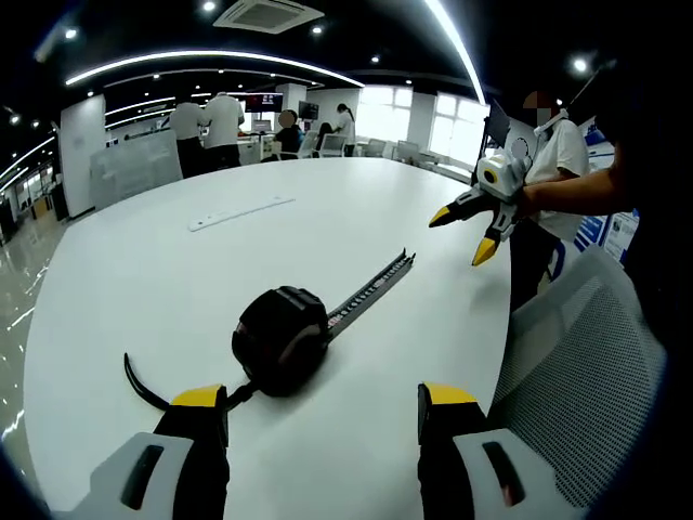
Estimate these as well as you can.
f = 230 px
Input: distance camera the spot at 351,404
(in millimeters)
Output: about 187 mm
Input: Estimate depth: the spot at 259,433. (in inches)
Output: about 6.1 in
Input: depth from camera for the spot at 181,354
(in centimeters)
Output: about 20.1 cm
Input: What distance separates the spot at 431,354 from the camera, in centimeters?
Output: about 23.6 cm
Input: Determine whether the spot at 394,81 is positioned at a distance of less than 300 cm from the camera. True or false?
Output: false
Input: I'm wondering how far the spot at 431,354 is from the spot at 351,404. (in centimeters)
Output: about 11.2 cm
